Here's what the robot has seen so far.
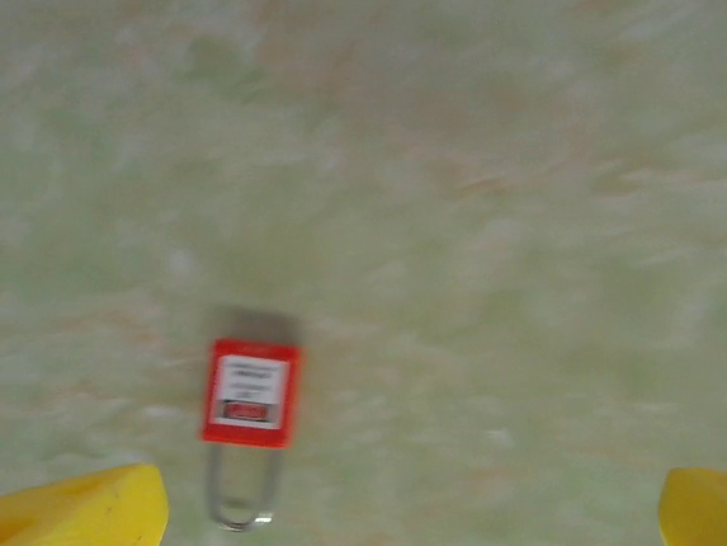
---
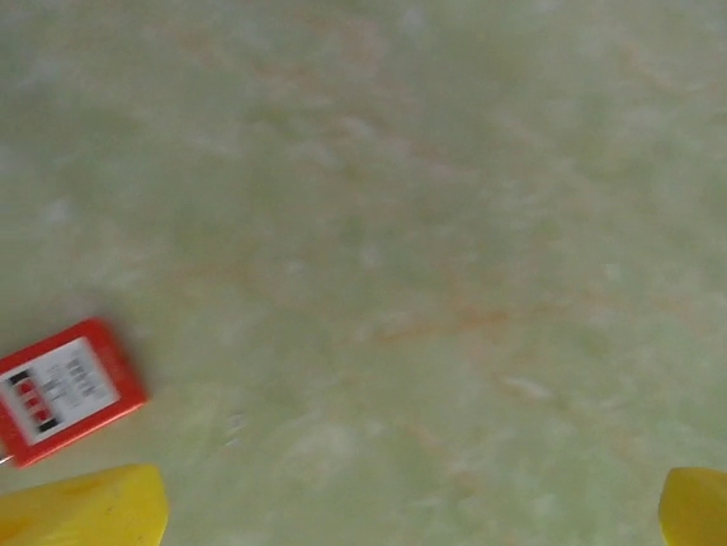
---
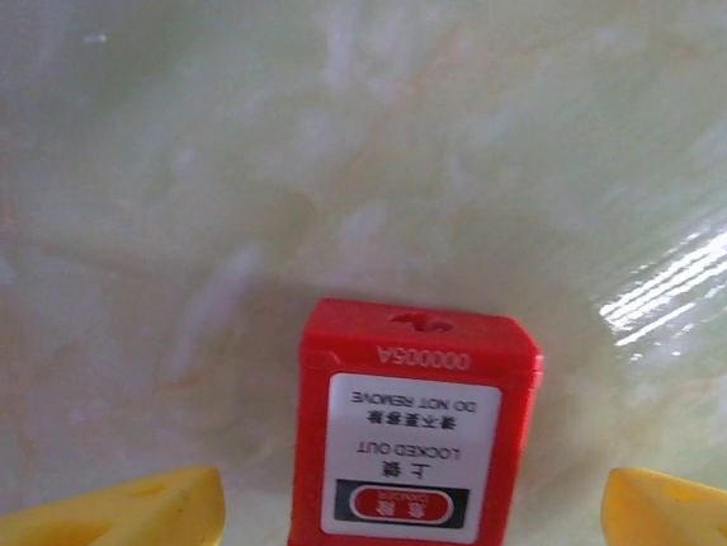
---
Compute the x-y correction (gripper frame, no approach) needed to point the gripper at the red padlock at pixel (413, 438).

right 0.0 cm, up 1.4 cm

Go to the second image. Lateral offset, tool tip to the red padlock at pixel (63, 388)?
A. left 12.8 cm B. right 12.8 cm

A

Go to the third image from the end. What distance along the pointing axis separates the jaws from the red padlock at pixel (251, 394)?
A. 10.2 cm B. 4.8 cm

A

